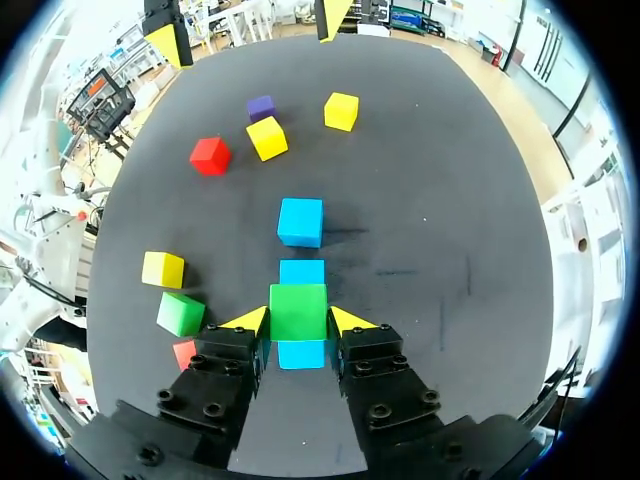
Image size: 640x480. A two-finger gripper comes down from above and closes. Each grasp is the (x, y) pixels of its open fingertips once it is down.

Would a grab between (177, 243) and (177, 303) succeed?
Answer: No

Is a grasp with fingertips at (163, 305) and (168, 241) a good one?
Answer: Yes

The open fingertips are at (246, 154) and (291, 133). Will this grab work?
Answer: Yes

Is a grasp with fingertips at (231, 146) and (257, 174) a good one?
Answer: No

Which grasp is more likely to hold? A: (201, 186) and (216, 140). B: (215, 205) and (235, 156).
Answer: A

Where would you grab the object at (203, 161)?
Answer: [[208, 188], [228, 138]]

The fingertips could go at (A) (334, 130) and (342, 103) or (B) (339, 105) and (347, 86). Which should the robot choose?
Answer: A

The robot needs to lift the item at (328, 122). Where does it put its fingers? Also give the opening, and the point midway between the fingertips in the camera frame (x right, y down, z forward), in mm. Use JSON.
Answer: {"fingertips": [[320, 112], [364, 121]], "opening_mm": 52, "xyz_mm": [41, -132, 212]}

